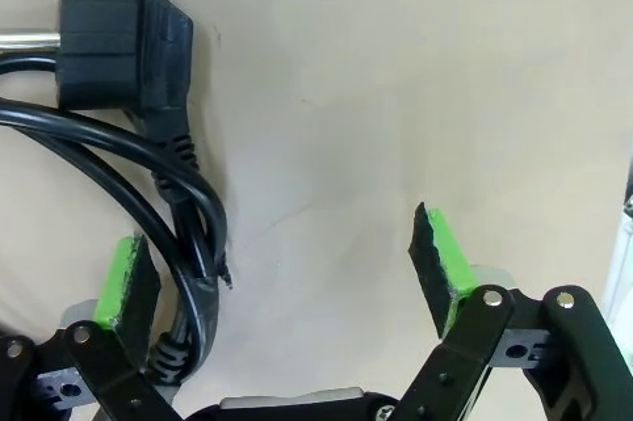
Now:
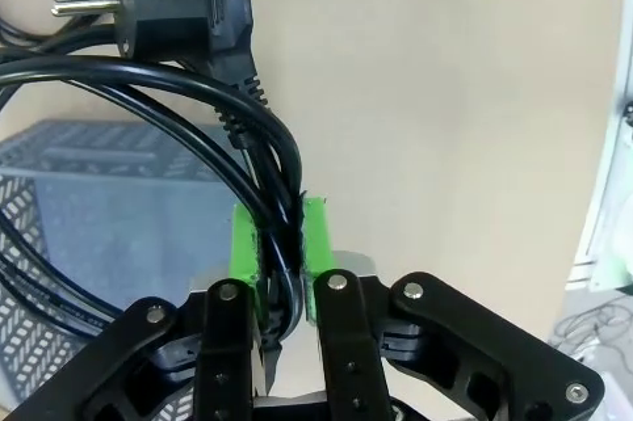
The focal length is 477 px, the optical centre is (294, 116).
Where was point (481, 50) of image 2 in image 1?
[330, 318]
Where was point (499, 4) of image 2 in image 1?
[354, 238]
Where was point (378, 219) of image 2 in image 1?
out of view
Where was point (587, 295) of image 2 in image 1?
hidden
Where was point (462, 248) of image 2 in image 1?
out of view
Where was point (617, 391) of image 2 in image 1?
out of view
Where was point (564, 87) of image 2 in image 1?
hidden
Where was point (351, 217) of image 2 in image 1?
out of view
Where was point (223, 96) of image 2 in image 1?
moved
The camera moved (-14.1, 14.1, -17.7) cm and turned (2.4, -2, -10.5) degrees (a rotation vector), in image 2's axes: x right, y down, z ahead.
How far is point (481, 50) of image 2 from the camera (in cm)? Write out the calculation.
Same point in image 1: (330, 318)
Lens distortion: too large to triangulate
Depth: about 35.1 cm
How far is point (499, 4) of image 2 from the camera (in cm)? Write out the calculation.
Same point in image 1: (354, 238)
Lens distortion: too large to triangulate
Depth: about 34.0 cm
